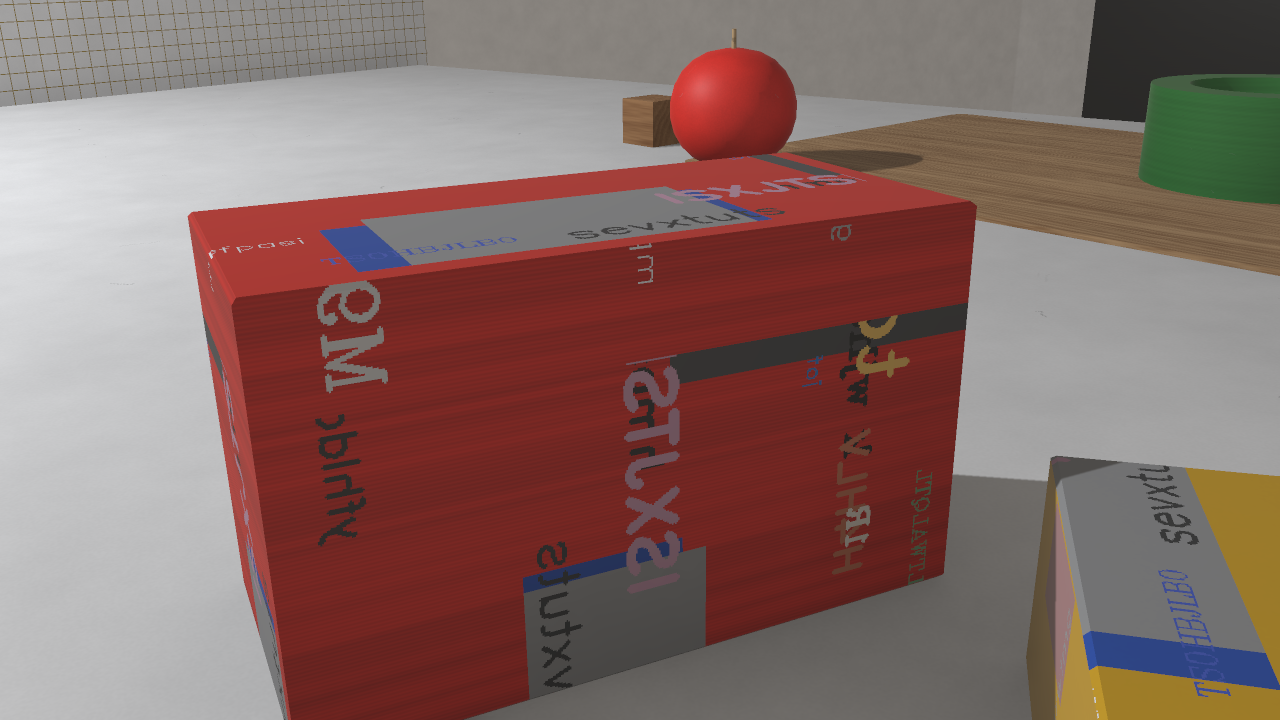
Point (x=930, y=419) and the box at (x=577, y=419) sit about 2.8 inches from each other.
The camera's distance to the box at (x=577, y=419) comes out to 6.7 inches.
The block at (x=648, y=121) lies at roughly 27.8 inches from the camera.
